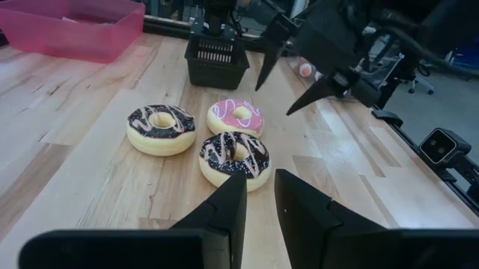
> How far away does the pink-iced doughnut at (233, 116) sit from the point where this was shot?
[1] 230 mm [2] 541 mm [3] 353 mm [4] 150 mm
3
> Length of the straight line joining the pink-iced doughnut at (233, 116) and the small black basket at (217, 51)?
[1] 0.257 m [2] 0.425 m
1
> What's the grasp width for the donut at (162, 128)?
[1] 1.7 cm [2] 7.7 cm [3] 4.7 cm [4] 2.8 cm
2
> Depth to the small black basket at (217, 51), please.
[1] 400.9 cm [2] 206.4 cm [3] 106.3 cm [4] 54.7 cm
4
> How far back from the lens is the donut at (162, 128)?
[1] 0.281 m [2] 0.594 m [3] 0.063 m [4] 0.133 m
1
